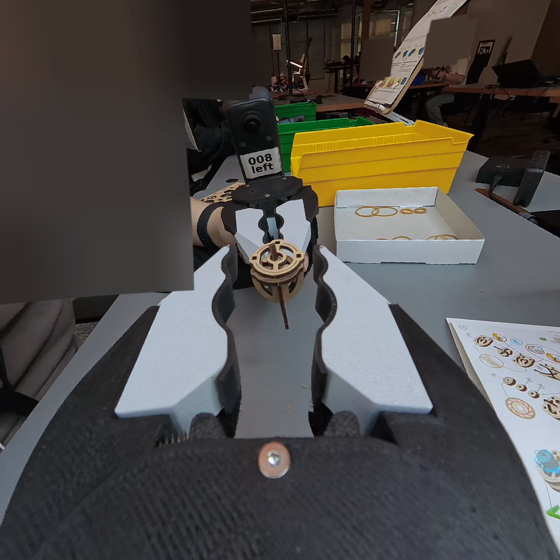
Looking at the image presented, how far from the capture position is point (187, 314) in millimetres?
89

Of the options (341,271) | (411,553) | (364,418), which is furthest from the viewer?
(341,271)

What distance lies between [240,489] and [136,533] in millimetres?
16

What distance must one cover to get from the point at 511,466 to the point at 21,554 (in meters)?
0.086

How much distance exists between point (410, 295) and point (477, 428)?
0.260 metres

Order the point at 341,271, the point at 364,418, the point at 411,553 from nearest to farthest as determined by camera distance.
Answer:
the point at 411,553, the point at 364,418, the point at 341,271

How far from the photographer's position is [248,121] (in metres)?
0.235

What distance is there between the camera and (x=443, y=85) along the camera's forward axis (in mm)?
3339

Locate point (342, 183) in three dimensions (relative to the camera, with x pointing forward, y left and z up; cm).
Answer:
(48.2, -11.3, 17.5)

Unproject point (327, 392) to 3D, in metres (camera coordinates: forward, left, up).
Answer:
(0.073, -0.012, -0.029)

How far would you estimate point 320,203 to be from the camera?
50.9cm

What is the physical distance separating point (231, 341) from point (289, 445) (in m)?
0.034

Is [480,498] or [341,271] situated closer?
[480,498]

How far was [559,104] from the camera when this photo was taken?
1.730 metres

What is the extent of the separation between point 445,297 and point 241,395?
0.755ft

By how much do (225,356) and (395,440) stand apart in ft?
0.146

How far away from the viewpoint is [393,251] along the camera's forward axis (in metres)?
0.338

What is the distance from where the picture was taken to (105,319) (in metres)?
0.315

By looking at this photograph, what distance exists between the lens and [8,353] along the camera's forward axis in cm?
24.7

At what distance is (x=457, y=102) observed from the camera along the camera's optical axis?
3121mm

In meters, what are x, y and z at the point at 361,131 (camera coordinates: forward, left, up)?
(0.606, -0.185, 0.338)

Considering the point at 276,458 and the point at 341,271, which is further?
the point at 341,271
